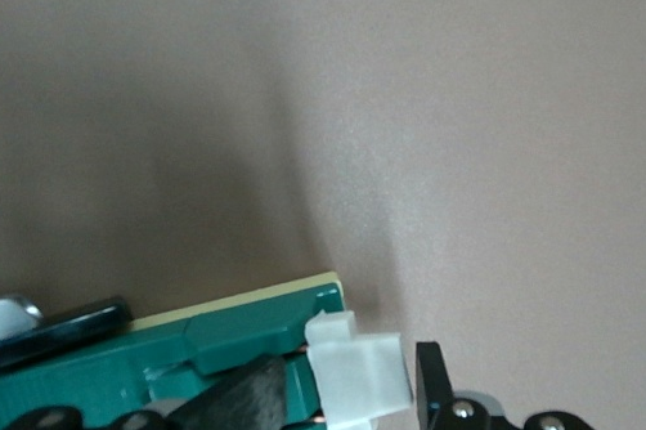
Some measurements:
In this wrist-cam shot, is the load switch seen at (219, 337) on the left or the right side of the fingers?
Left
